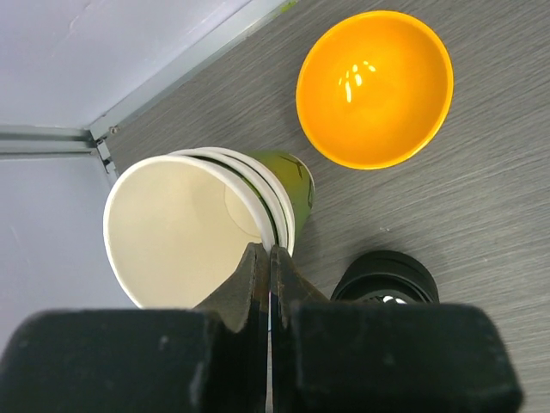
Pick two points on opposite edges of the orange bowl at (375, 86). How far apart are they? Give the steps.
True size ≈ 11.1 cm
Edge pixels: (296, 90), (452, 90)
Apparent size = 452 - 296 = 156 px
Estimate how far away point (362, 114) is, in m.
0.286
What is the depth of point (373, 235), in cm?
31.9
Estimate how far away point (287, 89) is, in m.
0.328
